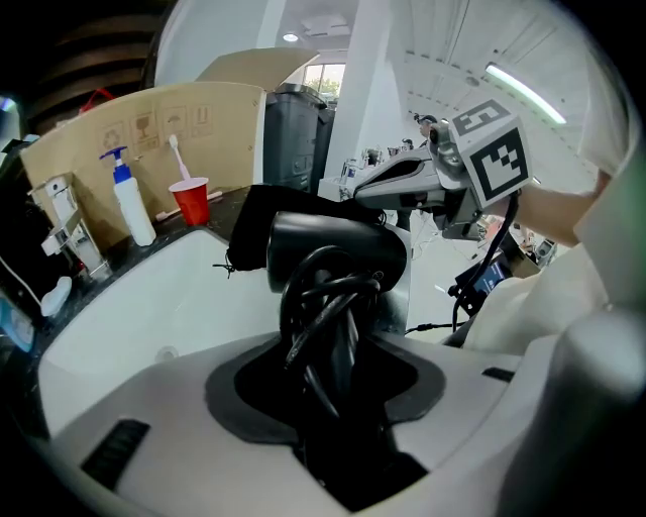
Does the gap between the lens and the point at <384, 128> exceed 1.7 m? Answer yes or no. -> yes
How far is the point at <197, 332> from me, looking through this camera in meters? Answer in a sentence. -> The point at <197, 332> lies at roughly 0.126 m from the camera.
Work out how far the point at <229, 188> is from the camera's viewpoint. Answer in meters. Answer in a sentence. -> In camera coordinates, the point at <229, 188> has a depth of 0.378 m.
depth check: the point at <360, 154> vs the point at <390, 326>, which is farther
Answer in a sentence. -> When the point at <360, 154> and the point at <390, 326> are compared by camera distance, the farther is the point at <360, 154>.
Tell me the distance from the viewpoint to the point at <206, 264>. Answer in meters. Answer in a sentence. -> Relative to the camera, the point at <206, 264> sits at a depth of 0.192 m.
